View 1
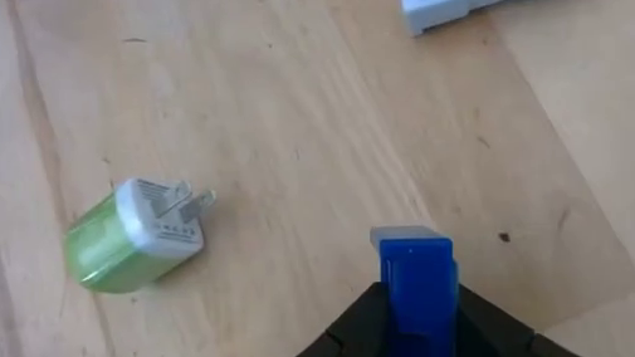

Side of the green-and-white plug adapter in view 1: left.
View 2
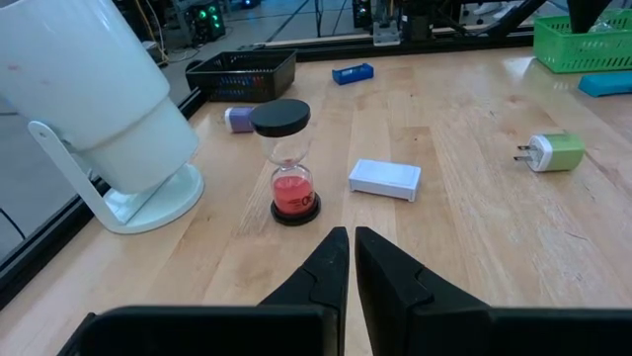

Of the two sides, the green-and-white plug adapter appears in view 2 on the right.
